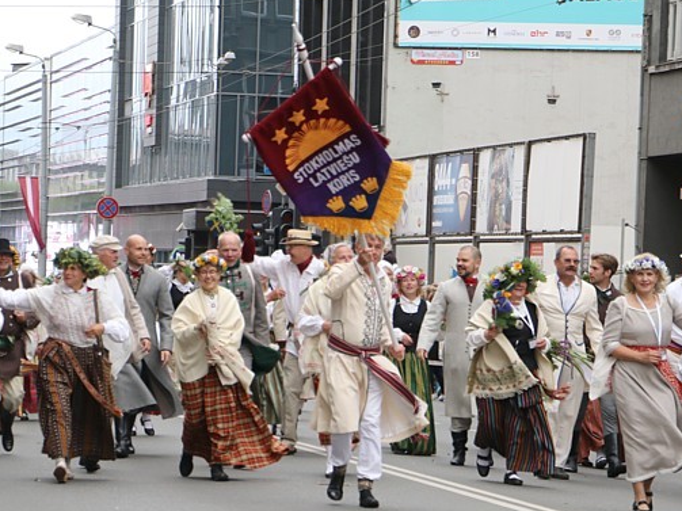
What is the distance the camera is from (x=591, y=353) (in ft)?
50.9

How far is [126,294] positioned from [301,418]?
7072mm

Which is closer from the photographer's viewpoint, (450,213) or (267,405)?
(267,405)

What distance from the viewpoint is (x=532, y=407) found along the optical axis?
1390 centimetres

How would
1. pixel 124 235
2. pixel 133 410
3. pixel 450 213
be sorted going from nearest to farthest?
pixel 133 410 < pixel 450 213 < pixel 124 235

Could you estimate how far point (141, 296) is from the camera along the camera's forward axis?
52.0 ft

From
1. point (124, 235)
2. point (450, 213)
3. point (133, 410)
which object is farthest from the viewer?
point (124, 235)

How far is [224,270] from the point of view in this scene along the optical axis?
46.2ft

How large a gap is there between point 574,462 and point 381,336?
3822 mm

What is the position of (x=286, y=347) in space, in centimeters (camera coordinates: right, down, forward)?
(-51, 86, 1649)

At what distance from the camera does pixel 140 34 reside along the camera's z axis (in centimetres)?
7092

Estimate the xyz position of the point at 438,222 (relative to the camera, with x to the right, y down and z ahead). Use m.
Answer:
(1.93, -0.64, 34.89)

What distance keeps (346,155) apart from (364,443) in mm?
2023

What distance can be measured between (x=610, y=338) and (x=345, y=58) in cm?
3726

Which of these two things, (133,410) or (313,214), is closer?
(313,214)

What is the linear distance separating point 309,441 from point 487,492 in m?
5.04

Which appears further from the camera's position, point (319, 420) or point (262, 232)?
point (262, 232)

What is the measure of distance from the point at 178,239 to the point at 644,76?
34.8 m

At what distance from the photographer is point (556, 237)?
1118 inches

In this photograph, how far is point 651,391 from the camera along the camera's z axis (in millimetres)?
12308

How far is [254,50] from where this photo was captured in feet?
200

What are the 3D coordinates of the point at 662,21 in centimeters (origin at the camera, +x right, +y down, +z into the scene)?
(549, -401, 3024)

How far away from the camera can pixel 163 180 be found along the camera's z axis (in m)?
67.2
